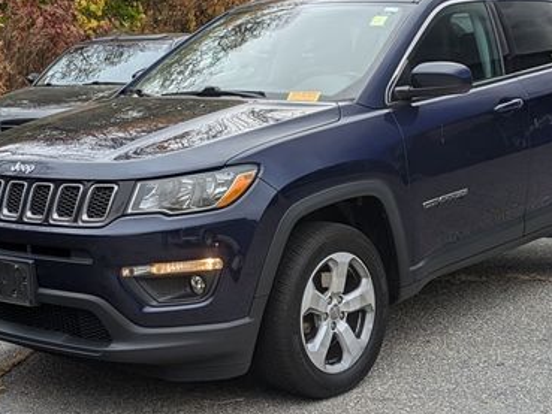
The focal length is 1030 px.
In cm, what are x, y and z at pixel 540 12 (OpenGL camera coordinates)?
(161, 118, -617)

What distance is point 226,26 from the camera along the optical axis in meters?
5.92

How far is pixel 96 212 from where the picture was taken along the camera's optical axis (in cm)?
405

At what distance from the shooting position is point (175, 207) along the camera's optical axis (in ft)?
13.3

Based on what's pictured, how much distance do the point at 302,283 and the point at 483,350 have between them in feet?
4.34

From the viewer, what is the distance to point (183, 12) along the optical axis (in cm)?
2498

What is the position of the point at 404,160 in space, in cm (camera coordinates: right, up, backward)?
(60, 22, -480)

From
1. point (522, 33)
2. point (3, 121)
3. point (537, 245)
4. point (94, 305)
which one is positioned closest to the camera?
point (94, 305)

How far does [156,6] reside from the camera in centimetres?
2473

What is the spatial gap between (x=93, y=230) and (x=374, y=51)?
1823 millimetres

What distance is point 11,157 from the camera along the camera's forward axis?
4388 millimetres

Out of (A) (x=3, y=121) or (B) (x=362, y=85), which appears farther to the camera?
(A) (x=3, y=121)

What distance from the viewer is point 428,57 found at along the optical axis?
5.20 m

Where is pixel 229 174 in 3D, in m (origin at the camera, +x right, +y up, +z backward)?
(-0.19, 0.13, -4.11)

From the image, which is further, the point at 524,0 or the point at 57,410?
the point at 524,0

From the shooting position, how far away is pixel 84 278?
4.04 meters

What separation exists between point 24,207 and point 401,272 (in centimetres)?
176

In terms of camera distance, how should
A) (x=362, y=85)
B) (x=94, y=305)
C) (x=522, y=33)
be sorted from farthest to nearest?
1. (x=522, y=33)
2. (x=362, y=85)
3. (x=94, y=305)

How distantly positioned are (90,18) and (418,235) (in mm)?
16104

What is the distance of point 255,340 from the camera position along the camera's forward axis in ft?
13.8

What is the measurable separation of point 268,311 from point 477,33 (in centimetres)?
224

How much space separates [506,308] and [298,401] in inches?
74.2
